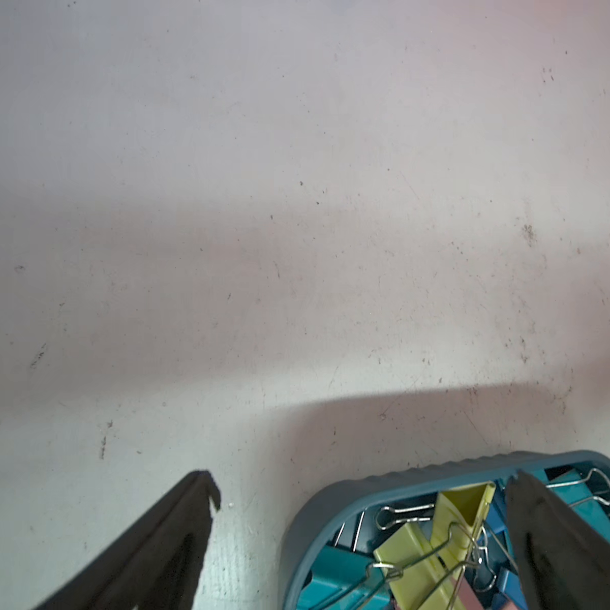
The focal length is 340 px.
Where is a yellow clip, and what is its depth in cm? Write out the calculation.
Position in the image: (465, 502)
Opposite edges: (434, 513), (479, 527)
Apparent size = √((479 - 434)² + (527 - 513)²) = 47 px
Real size ≈ 2.6 cm
Distance = focal length · real size / apparent size = 340 · 2.6 / 47 = 18.8 cm
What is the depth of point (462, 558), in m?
0.193
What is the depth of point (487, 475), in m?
0.187
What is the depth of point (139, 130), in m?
0.212
